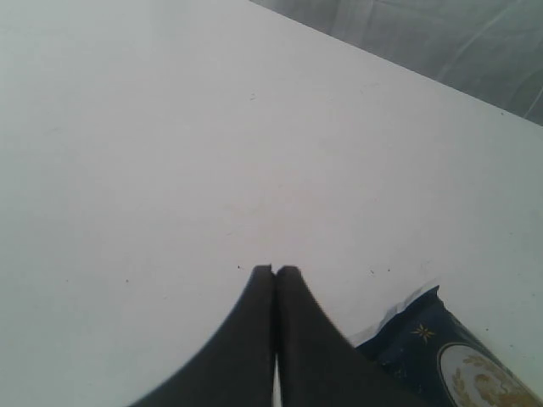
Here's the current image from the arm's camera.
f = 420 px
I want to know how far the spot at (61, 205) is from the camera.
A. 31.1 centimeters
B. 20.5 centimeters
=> A
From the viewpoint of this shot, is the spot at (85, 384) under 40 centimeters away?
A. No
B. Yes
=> B
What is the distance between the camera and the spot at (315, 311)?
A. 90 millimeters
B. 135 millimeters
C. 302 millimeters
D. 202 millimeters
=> A
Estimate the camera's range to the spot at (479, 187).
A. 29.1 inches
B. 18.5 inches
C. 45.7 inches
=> B
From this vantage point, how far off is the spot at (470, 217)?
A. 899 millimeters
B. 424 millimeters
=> B
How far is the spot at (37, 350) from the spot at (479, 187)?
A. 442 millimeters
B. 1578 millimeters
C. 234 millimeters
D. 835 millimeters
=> A
